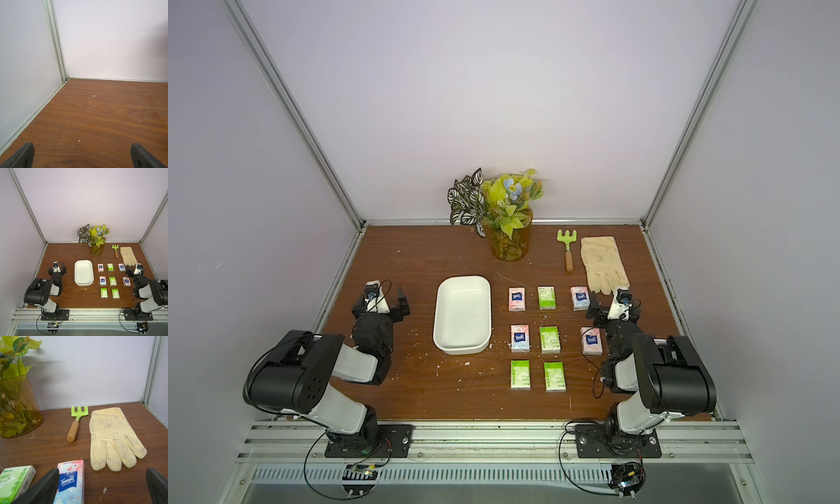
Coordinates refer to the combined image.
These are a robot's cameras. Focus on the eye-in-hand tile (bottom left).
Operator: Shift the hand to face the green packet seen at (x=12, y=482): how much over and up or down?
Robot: left by 6.6 inches, down by 3.6 inches
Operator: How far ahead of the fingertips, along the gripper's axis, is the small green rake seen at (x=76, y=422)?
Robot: 9.7 inches
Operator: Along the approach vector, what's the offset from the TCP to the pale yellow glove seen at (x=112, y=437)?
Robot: 6.5 inches
